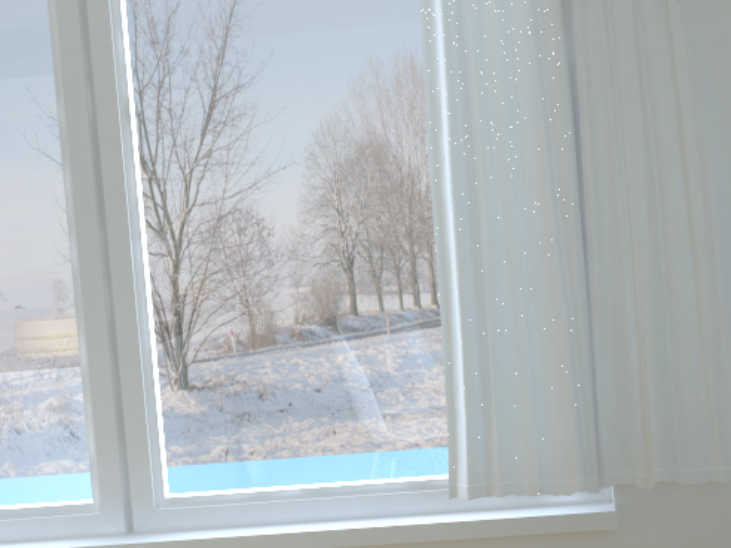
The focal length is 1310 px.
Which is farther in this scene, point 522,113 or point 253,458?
point 253,458

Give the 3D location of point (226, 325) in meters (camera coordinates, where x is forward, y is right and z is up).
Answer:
(3.75, -0.39, -0.15)

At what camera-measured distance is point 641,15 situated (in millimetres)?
3454

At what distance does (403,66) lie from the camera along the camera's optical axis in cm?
366

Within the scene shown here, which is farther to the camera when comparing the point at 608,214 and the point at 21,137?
the point at 21,137

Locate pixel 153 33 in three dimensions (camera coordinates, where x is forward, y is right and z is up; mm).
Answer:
(3717, -599, 682)

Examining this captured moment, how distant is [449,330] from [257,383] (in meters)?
0.59

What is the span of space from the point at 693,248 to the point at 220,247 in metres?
1.31

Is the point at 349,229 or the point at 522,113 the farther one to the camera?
the point at 349,229

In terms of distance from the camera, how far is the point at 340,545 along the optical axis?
3.61 metres

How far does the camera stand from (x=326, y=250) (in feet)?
12.2

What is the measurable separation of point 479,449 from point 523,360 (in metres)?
0.27

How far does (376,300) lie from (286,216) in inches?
13.8

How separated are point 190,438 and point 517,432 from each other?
37.3 inches

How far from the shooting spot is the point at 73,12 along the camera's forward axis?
3698mm

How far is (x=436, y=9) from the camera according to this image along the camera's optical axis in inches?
138

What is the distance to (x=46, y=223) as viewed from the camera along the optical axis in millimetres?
3776

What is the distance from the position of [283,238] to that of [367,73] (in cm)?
52

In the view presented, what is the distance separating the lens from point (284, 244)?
3.72 m

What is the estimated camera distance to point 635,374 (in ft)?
11.4

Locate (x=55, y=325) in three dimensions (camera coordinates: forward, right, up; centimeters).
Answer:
(379, -89, -15)
